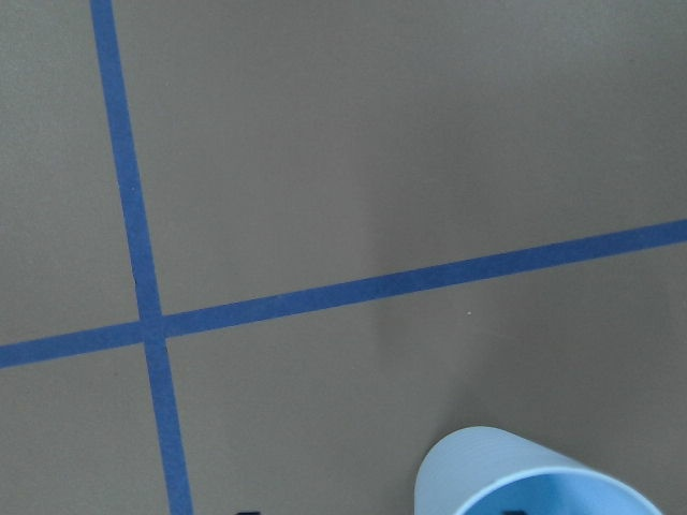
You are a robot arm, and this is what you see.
Estimate the true distance between the spot at pixel (170, 128) and the spot at pixel (267, 42).
That's roughly 0.060 m.

Would you say the spot at pixel (267, 42) lies more than 0.4 m from where the camera is? (yes/no)
no

Please estimate how far the spot at pixel (636, 58) lies from the spot at pixel (565, 104).
0.040 m

Would you say the spot at pixel (53, 309) lies more than 0.09 m from where the camera is? (yes/no)
yes

Depth reading at the spot at pixel (565, 104)?
That's 0.230 m.

